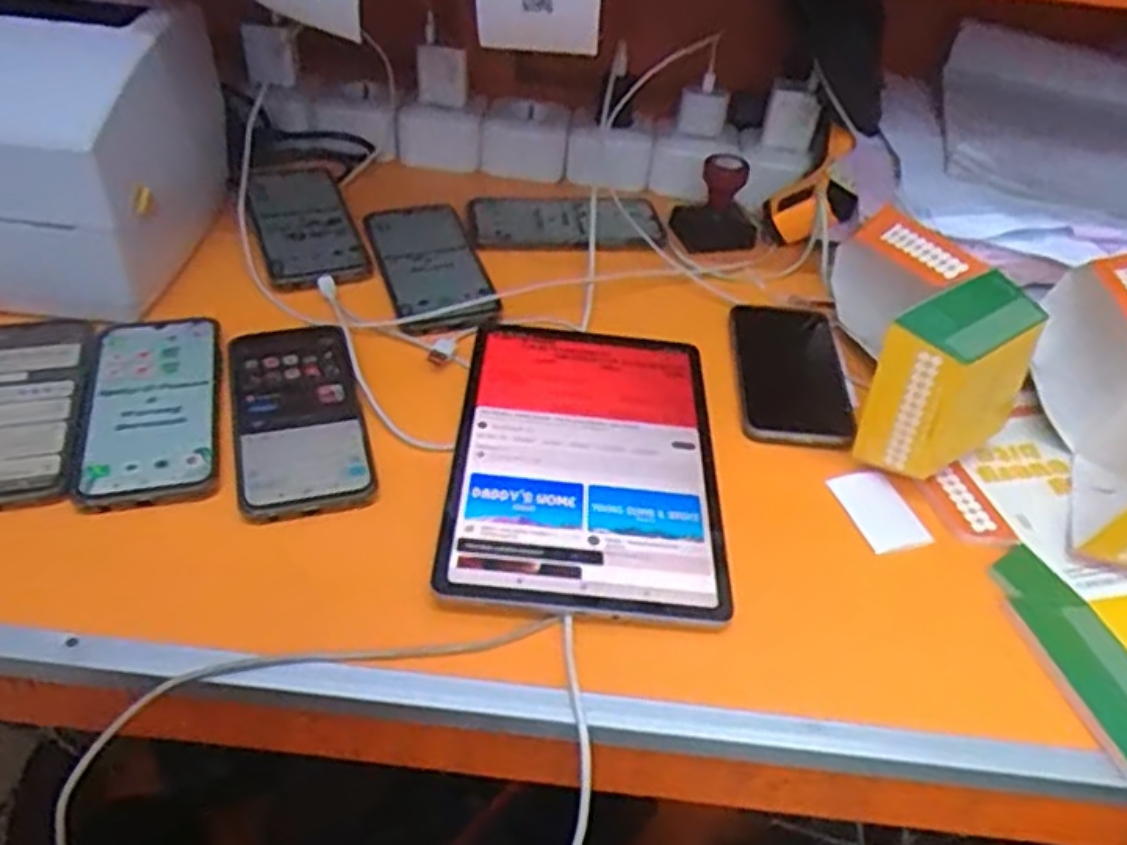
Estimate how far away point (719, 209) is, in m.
0.754
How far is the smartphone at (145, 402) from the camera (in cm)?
57.3
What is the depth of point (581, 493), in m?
0.567
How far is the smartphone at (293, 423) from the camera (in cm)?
57.7
